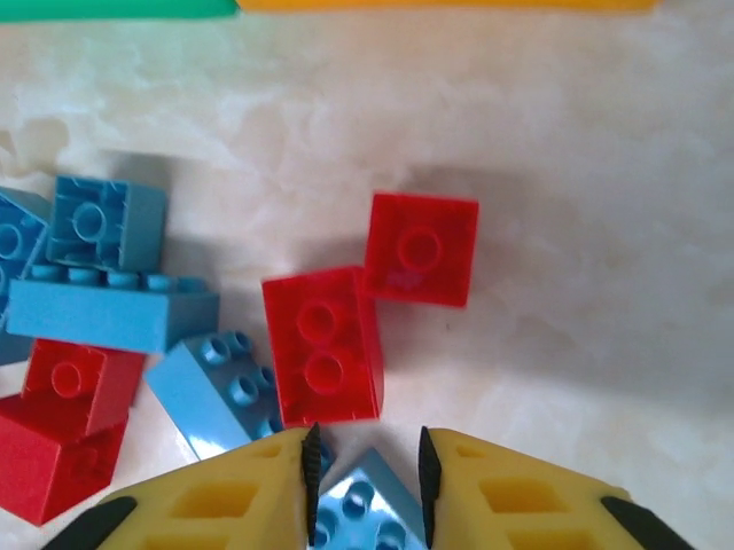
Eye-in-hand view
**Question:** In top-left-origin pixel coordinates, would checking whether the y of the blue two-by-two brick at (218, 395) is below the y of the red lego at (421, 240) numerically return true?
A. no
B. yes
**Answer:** A

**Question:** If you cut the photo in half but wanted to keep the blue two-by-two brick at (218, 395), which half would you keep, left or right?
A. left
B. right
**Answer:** A

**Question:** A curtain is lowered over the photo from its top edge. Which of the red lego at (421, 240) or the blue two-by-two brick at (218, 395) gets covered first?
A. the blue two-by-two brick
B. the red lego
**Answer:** B

